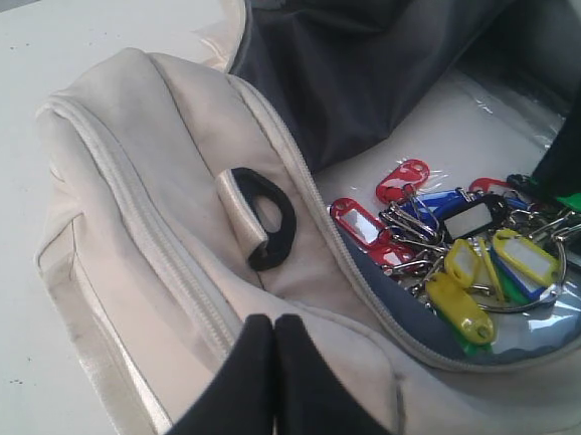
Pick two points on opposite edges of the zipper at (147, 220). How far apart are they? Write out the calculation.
Actual size: about 1.3 cm
Opposite edges: (129, 234), (159, 213)
Size in pixels = sqrt((159 - 129)^2 + (234 - 213)^2) = 37 px
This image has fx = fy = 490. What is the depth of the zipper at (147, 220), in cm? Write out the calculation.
Distance from the camera = focal length * actual size / size in pixels = 490 * 1.3 / 37 = 17.2 cm
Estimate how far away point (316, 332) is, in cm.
16.9
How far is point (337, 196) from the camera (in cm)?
37.0
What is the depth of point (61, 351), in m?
0.352
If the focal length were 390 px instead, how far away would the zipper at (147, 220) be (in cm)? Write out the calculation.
Distance from the camera = focal length * actual size / size in pixels = 390 * 1.3 / 37 = 13.7 cm
